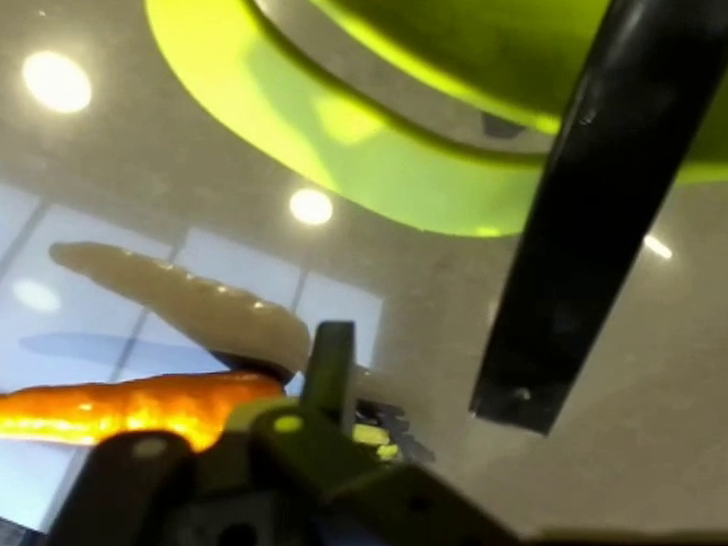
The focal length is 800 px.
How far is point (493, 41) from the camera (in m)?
0.158
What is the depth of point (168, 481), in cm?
10.2
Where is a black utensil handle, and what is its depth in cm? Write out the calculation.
Location: (621, 175)
Edge pixels: (567, 111), (682, 164)
Size in pixels = √((682 − 567)² + (164 − 111)²) = 127 px
True size ≈ 1.8 cm
Depth = focal length × true size ÷ size in pixels = 800 × 1.8 ÷ 127 = 11.3 cm
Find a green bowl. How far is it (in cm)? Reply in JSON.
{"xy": [469, 199], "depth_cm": 16.2}
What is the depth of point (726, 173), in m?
0.135
